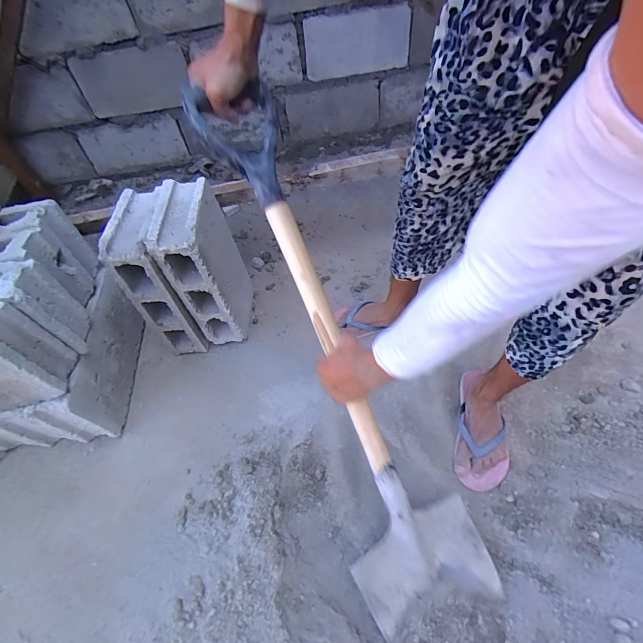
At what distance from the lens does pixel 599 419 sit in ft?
2.530

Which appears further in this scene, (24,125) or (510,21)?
(24,125)

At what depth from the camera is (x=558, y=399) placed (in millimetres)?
825

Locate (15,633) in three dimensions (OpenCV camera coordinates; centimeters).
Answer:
(-61.0, 62.2, 69.2)

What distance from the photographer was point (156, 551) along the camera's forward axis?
718 millimetres

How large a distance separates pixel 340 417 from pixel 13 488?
0.827 m

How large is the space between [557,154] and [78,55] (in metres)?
1.761

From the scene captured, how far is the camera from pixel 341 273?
1.122 meters

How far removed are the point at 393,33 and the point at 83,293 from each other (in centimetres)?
146.7

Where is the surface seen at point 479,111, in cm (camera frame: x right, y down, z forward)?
(21.0, -27.7, 46.4)

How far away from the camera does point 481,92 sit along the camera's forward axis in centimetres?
43.8

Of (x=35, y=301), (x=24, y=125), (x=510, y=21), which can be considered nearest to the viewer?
(x=510, y=21)

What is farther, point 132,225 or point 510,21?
point 132,225

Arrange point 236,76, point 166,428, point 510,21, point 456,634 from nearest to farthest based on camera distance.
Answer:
point 510,21
point 236,76
point 456,634
point 166,428

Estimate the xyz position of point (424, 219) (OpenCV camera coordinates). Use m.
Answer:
(0.191, -0.189, 0.650)

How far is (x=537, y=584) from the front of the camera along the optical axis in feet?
1.998

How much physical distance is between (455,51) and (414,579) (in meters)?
0.807

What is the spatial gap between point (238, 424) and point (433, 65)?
798mm

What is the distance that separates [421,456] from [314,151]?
1.396m

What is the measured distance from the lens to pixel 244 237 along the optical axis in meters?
1.288

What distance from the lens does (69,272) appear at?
809 millimetres

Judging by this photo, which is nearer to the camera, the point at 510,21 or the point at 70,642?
the point at 510,21

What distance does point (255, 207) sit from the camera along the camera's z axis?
1.362 m
